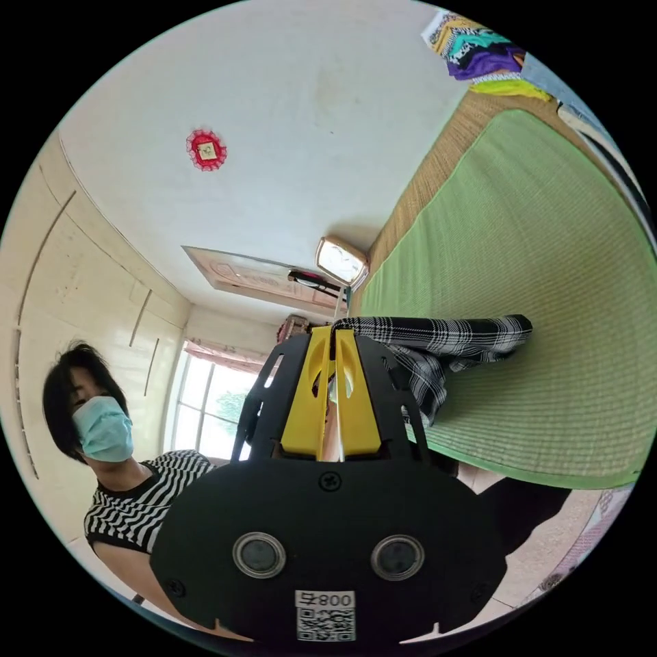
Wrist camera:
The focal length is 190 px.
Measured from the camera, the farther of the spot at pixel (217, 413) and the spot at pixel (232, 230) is the spot at pixel (217, 413).
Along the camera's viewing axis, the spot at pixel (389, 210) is 2.7 feet out.
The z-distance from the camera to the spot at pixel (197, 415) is 10.1 feet.
